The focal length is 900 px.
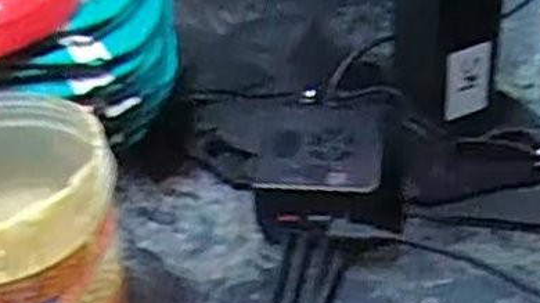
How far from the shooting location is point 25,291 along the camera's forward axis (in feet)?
1.314

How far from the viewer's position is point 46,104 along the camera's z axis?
1.495 ft

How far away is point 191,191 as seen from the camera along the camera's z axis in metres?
0.603

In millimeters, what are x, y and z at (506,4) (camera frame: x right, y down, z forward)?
(167, -104, 651)

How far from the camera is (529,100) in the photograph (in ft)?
2.145

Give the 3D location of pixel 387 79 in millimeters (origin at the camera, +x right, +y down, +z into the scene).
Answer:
(80, -49, 621)

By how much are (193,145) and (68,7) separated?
134 millimetres

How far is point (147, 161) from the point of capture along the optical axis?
0.613 meters

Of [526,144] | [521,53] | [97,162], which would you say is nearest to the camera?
[97,162]

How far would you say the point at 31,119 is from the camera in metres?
0.466

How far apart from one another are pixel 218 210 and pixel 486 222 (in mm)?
169

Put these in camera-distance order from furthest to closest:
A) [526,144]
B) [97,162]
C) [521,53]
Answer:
[521,53], [526,144], [97,162]

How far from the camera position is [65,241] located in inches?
15.82

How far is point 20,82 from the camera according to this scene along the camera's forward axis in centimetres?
52.5

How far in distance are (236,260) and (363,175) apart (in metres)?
0.092

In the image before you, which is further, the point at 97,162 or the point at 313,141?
the point at 313,141

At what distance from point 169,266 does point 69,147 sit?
110 millimetres

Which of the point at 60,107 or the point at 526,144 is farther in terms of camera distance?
the point at 526,144

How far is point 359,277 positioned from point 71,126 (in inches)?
7.49

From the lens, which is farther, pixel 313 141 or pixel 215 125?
pixel 215 125

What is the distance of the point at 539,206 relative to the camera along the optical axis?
56.2cm

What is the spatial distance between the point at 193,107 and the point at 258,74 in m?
0.063

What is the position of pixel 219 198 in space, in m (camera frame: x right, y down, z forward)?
(-0.034, 0.032, 0.599)
